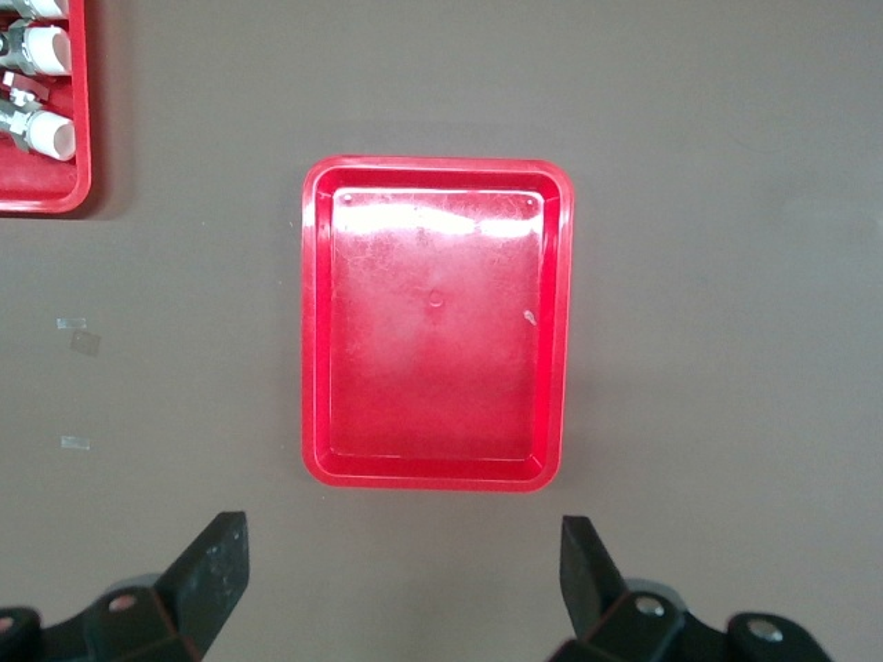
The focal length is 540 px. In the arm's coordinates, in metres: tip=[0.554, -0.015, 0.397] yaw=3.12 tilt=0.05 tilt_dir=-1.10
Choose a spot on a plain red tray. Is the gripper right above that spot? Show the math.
Plain red tray: at (435, 323)
Spot straight below the gripper: (440, 361)
Offset right in the picture ~ -0.005 m
Offset up in the picture ~ 0.041 m
Picture right, in the arm's axes = (cos(yaw), sin(yaw)) = (cos(3.12), sin(3.12)) = (-1.000, 0.022)
Picture up, in the arm's axes = (-sin(yaw), cos(yaw)) = (-0.022, -1.000)
Move = offset right * picture right + offset up * picture up = -0.005 * (-1.000, 0.022) + 0.041 * (-0.022, -1.000) = (0.004, -0.041) m
Goal = tip + move = (0.554, -0.015) + (0.004, -0.041) = (0.558, -0.056) m
Distance to move = sqrt(0.004**2 + (-0.041)**2) = 0.041 m
Lined up (within 0.02 m)? 0.041 >= 0.02, so no
